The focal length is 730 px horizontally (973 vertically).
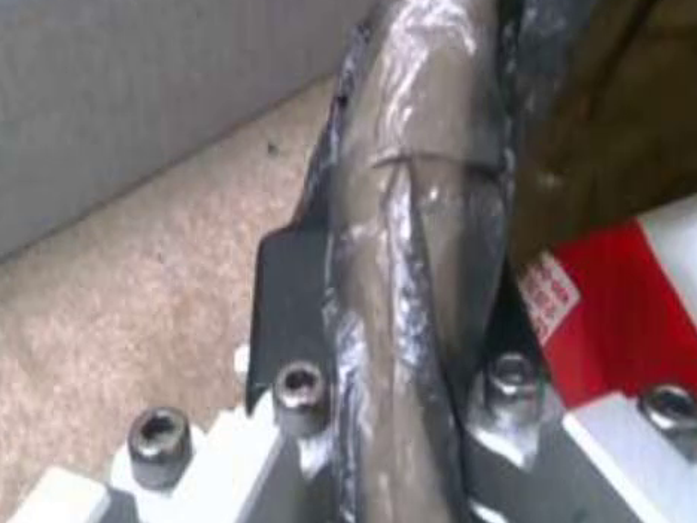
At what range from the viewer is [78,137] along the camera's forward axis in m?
0.506

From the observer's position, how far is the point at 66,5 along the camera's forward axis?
0.441 meters

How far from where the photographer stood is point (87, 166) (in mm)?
527

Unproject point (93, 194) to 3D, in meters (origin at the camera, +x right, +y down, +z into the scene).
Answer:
(-0.197, -0.039, 0.548)

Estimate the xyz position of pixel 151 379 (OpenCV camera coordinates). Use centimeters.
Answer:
(-13.7, 6.1, 50.4)

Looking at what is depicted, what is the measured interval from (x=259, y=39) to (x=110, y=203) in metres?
0.153

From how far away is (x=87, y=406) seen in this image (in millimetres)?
489

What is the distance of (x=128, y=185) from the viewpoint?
564mm

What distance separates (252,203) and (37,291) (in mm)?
171

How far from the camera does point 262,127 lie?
2.031 ft

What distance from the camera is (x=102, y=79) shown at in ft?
1.608

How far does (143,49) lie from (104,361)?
0.166m

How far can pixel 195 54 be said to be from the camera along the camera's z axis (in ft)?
1.730

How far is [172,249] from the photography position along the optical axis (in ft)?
1.809

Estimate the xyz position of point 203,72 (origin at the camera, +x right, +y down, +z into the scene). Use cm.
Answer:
(-11.1, -10.9, 54.2)
